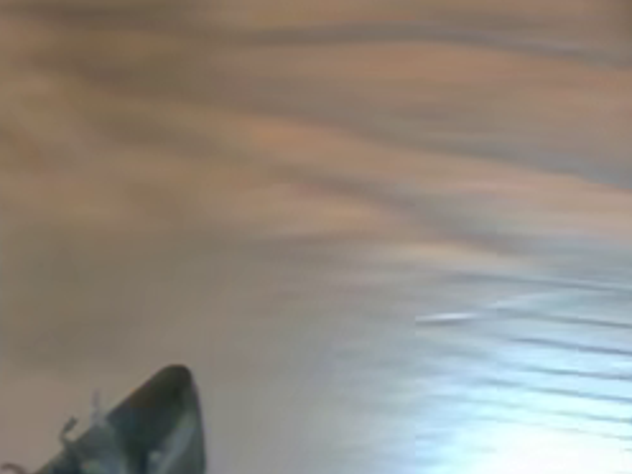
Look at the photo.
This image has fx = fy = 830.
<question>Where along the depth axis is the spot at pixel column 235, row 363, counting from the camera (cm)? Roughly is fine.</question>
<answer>about 23 centimetres</answer>
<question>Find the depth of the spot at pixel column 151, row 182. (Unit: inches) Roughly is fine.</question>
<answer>about 9 inches</answer>
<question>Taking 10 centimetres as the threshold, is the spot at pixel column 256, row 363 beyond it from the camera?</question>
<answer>yes</answer>
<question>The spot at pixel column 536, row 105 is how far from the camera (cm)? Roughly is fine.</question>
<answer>about 18 centimetres</answer>
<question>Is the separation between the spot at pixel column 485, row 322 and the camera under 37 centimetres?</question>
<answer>yes</answer>
